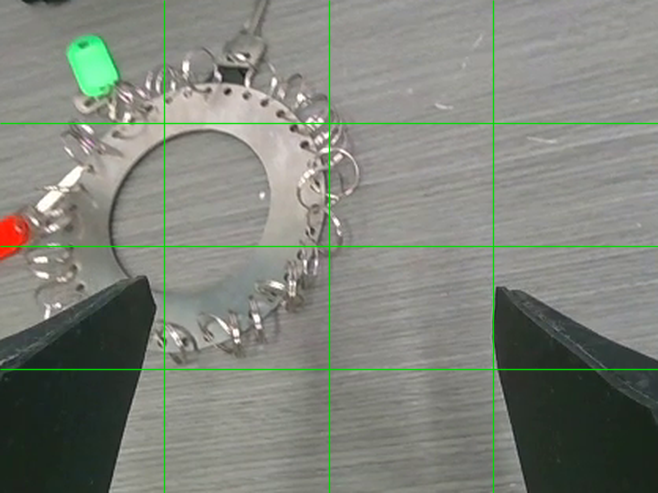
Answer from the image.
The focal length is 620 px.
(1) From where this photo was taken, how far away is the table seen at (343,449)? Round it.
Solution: I'd estimate 25 centimeters.
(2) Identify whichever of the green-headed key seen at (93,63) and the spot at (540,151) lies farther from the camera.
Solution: That would be the green-headed key seen at (93,63).
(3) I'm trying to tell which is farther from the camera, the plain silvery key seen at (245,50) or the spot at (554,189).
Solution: The plain silvery key seen at (245,50) is further.
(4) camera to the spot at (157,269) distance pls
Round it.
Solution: It's 30 centimeters away.
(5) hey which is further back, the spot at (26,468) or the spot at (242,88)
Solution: the spot at (242,88)
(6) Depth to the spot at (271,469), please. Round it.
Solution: The camera is 25 centimeters from the spot at (271,469).
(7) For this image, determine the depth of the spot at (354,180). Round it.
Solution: Approximately 28 centimeters.
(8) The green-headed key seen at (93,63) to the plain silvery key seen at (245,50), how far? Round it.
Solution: 9 centimeters
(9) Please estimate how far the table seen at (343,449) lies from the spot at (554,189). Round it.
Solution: Roughly 14 centimeters in a straight line.
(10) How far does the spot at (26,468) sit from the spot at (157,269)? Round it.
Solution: Around 21 centimeters, point to point.
